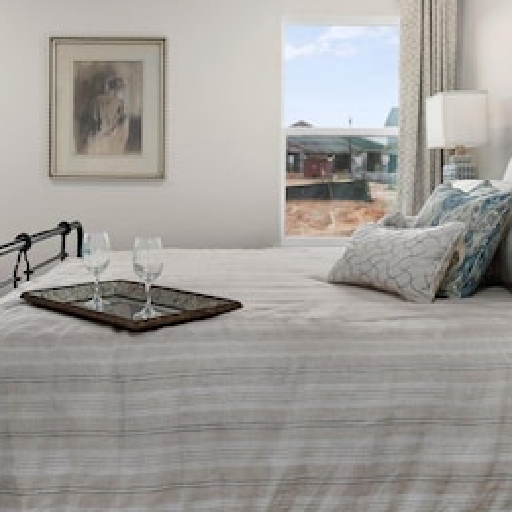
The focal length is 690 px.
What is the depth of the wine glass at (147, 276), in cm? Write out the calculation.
Edge pixels: (147, 237), (147, 319)
Real size ~ 21.8 cm
Size in the image = 319 - 237 = 82 px
Depth = focal length * real size / size in the image = 690 * 21.8 / 82 = 183.4 cm
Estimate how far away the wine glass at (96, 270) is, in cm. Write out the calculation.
Edge pixels: (96, 231), (96, 309)
Real size ~ 22.1 cm
Size in the image = 309 - 231 = 78 px
Depth = focal length * real size / size in the image = 690 * 22.1 / 78 = 195.5 cm
